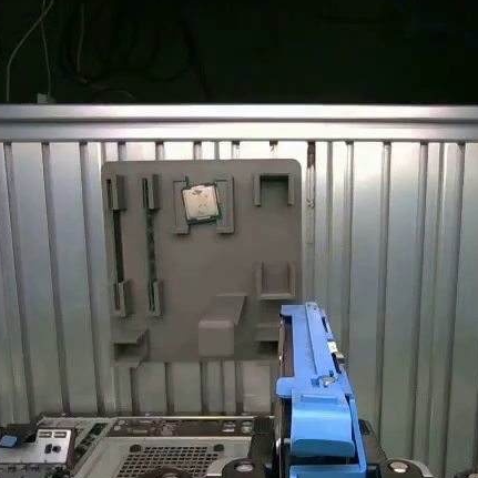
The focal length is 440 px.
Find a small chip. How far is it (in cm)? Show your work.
Location: (202, 205)
Edge pixels: (199, 186), (204, 221)
Span in pixels = √((204 − 199)² + (221 − 186)²) = 35 px
True span ≈ 3.6 cm
Depth = focal length × true span ÷ span in pixels = 440 × 3.6 ÷ 35 = 45.3 cm
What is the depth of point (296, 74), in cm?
121.6
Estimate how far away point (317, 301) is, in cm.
48.5
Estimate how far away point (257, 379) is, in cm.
49.7
